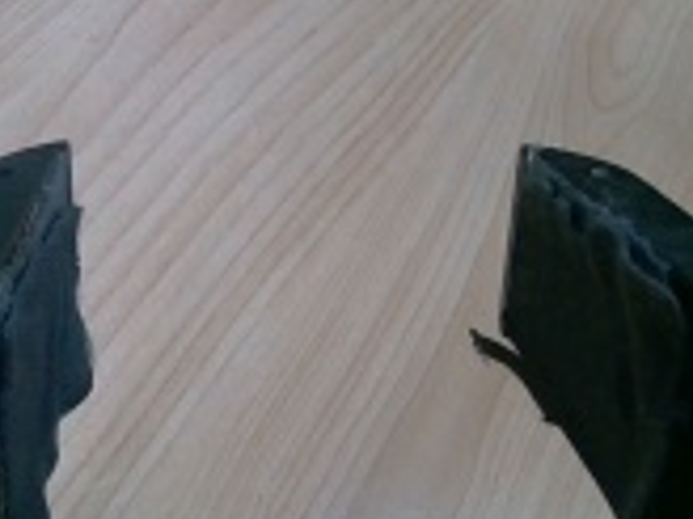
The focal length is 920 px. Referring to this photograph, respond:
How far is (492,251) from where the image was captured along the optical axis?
26.2 cm

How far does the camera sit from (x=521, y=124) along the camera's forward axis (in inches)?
11.49

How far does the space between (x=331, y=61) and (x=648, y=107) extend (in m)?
0.12

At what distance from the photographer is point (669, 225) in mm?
87

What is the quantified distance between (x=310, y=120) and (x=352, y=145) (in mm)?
14

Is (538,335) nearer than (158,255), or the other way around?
(538,335)

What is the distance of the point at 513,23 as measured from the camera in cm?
31.2

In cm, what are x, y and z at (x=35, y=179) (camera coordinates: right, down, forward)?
(-3.2, -0.8, 9.1)

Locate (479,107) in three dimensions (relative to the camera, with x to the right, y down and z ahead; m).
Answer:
(0.039, -0.047, 0.286)

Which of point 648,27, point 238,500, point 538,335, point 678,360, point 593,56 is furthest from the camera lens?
point 648,27

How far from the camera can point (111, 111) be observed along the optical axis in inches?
8.75

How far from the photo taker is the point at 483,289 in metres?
0.26

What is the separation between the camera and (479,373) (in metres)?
0.24

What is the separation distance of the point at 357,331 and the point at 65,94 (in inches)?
3.64

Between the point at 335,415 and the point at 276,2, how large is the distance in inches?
4.84

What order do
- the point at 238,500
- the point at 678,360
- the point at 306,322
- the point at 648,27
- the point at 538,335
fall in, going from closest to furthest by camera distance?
1. the point at 678,360
2. the point at 538,335
3. the point at 238,500
4. the point at 306,322
5. the point at 648,27

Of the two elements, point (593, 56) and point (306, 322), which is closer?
point (306, 322)

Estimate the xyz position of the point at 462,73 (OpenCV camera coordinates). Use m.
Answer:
(0.035, -0.058, 0.289)

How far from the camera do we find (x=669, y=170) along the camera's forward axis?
1.036ft

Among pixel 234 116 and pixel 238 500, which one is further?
pixel 234 116

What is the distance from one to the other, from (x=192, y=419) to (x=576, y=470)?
0.10 meters

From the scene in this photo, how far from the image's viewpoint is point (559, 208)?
9.6cm

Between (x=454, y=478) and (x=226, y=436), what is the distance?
2.26 inches
